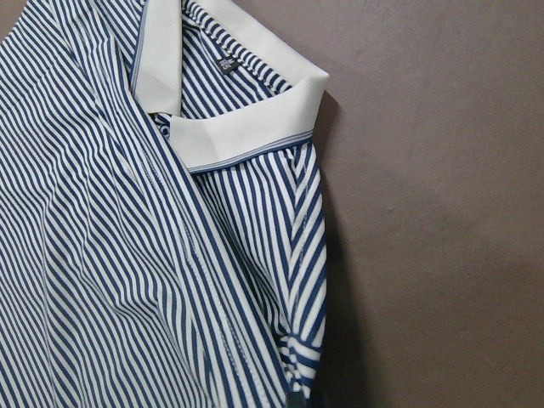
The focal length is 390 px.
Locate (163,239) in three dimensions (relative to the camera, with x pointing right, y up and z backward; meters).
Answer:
(-0.068, -0.023, -0.243)

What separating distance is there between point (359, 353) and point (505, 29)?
0.200m

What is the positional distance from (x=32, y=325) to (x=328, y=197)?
10.07 inches

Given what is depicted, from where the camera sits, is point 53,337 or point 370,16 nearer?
point 370,16

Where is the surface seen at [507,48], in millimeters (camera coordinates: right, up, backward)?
(130, 86, -218)

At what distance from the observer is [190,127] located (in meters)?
0.254

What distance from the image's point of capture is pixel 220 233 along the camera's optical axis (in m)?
0.227

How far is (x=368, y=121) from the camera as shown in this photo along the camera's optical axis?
0.242 m

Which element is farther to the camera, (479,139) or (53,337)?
(53,337)

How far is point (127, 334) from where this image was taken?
263 mm

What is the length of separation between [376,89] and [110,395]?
26.5 cm

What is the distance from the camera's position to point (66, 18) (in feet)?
1.071

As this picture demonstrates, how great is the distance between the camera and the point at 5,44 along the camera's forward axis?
14.12 inches

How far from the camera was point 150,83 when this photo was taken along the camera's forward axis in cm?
27.7

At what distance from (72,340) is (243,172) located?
0.591 ft

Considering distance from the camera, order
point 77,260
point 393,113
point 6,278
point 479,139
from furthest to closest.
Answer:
point 6,278 → point 77,260 → point 393,113 → point 479,139

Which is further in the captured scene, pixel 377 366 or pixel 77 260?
pixel 77 260

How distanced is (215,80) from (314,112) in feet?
0.260

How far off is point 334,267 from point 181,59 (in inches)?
7.03

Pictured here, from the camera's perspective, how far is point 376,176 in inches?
9.23

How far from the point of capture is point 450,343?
0.675 ft

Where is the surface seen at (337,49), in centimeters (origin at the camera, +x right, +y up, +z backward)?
(4.2, 10.0, -25.7)

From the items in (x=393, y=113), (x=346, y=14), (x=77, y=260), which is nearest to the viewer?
(x=393, y=113)
